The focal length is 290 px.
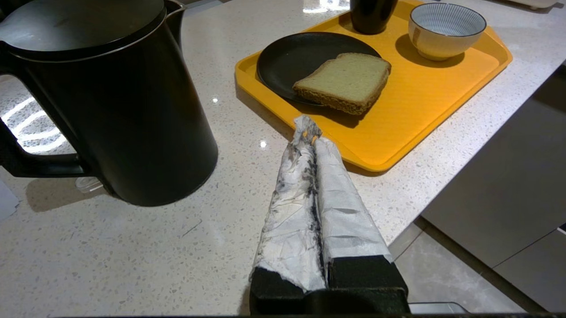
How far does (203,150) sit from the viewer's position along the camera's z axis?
1.058 feet

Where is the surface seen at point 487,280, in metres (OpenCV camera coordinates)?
(0.746, 0.447, 1.047)

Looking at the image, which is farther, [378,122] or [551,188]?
[551,188]

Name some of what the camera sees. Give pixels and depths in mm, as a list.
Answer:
- worktop (131, 248): 291 mm
- kettle (110, 101): 221 mm

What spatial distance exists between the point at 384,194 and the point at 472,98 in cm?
23.2

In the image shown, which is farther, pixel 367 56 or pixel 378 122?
pixel 367 56

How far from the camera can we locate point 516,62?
1.605 feet

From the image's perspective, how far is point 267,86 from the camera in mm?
430

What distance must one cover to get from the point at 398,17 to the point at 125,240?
615 millimetres

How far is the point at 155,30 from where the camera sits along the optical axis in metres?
0.213

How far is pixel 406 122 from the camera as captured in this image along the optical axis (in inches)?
15.60

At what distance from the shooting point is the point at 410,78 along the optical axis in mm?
460

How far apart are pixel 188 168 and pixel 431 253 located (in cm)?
110.9

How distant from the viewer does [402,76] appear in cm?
46.6

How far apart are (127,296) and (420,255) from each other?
1110 millimetres

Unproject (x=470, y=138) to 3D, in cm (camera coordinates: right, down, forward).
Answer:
(24.5, -2.7, 37.9)

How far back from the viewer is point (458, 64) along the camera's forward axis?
19.05 inches

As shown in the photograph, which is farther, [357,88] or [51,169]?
[357,88]
